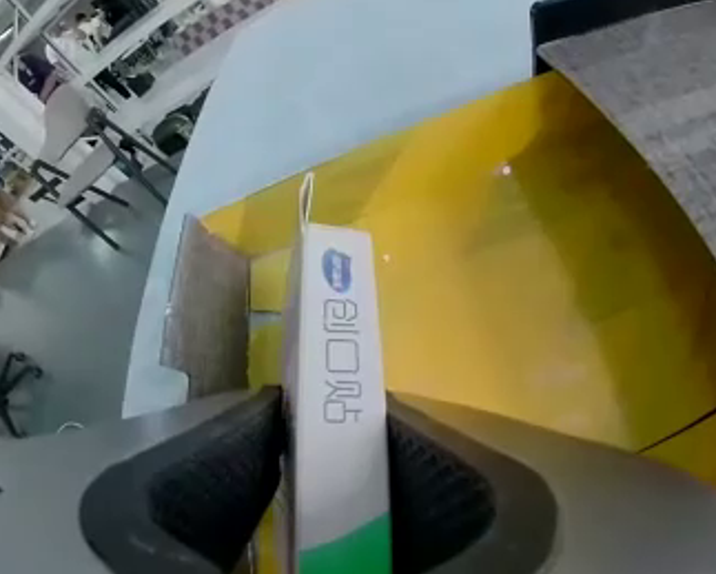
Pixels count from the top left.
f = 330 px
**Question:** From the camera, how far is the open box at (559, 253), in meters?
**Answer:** 0.14

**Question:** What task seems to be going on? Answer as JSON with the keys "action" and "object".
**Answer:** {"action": "picking up or placing", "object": "small white and green box"}

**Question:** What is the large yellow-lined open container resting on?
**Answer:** A pale blue table

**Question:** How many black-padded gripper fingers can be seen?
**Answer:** Two

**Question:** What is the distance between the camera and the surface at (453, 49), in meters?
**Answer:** 0.23

